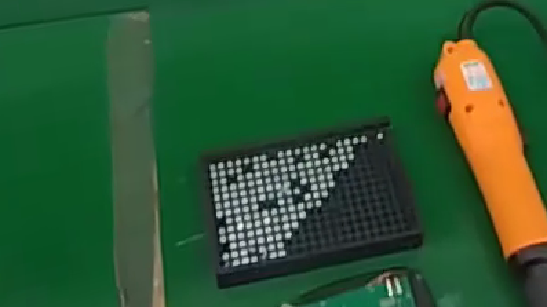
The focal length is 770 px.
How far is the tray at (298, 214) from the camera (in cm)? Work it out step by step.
Edge pixels: (208, 223), (410, 184)
Real size ≈ 13.8 cm
Size in the image = √((410 - 208)² + (223 - 184)²) = 206 px
Depth = focal length × real size / size in the image = 770 × 13.8 / 206 = 51.6 cm
